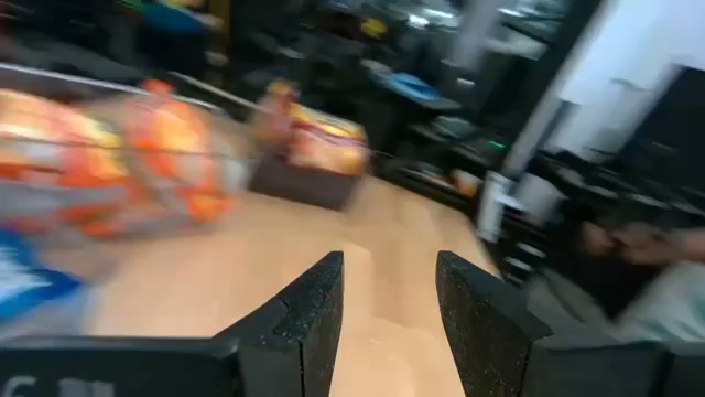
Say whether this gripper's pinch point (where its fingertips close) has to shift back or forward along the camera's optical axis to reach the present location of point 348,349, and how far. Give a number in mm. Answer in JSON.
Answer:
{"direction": "forward", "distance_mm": 221}

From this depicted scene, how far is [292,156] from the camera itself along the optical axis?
1.655 feet

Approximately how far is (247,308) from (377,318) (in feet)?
0.459

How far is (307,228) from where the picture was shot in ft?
1.583

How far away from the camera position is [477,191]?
0.801 metres

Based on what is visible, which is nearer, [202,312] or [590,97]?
[202,312]

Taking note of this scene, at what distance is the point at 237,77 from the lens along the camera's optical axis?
321.4 centimetres

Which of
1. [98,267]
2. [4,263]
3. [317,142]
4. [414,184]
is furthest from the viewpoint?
[414,184]

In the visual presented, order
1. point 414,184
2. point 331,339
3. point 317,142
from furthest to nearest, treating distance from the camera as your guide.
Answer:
point 414,184 → point 317,142 → point 331,339

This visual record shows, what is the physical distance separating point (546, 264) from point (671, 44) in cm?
253.1

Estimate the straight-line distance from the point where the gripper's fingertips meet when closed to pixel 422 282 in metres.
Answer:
0.394

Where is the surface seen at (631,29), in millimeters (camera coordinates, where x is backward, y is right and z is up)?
(-2421, 1892, 1183)

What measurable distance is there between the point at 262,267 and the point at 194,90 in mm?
528

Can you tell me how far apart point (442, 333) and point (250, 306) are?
0.219 m

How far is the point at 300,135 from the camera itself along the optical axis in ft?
1.672

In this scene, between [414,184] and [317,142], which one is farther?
[414,184]

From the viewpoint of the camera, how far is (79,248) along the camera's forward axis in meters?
0.302

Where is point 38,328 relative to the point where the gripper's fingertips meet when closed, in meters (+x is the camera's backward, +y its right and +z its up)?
(-0.059, -0.162, -0.041)

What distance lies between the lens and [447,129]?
115.8 centimetres

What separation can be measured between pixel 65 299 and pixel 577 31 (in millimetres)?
782

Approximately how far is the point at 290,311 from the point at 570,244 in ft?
2.940

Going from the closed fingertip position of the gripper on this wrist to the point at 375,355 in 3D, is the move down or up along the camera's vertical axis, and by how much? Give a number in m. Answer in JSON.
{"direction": "down", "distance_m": 0.127}

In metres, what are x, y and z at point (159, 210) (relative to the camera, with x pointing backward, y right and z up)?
(-0.342, -0.190, -0.008)

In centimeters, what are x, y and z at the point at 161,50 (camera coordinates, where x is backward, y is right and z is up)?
(-225.7, -124.3, 96.7)

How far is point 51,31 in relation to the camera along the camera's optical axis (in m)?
2.643

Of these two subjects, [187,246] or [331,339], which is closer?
[331,339]

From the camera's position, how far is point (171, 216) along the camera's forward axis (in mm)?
352
